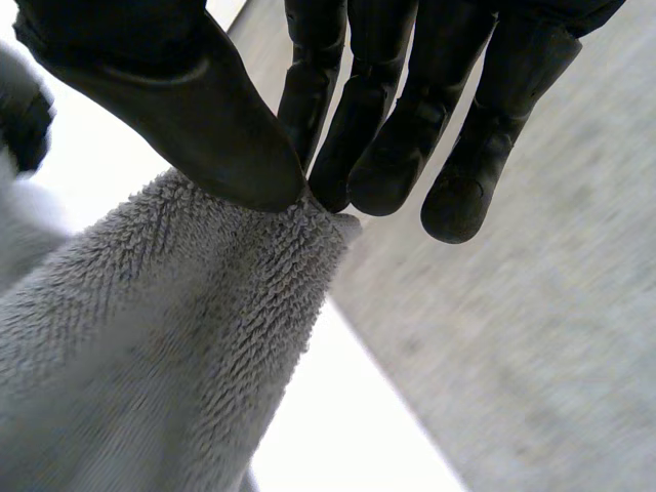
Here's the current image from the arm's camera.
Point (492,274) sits 58.9cm from the camera.
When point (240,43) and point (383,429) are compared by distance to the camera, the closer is point (383,429).
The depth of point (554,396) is 53.5cm.
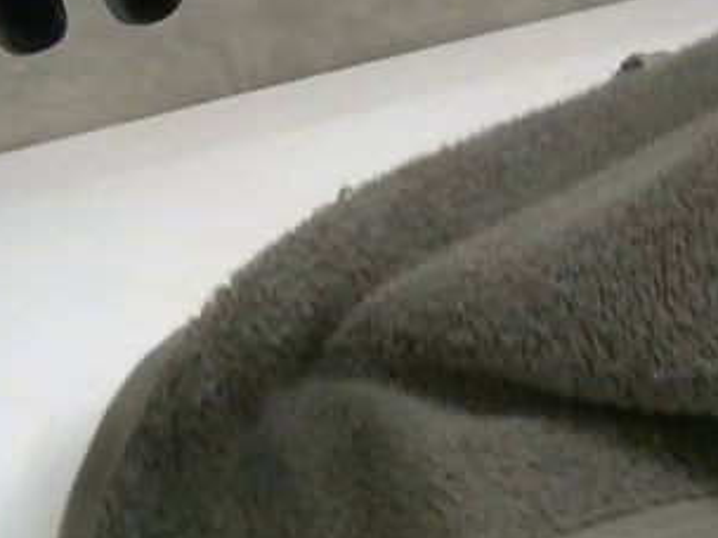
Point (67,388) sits 43.9cm from the camera.
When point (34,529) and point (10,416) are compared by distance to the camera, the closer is point (34,529).
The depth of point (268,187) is 59.4cm.
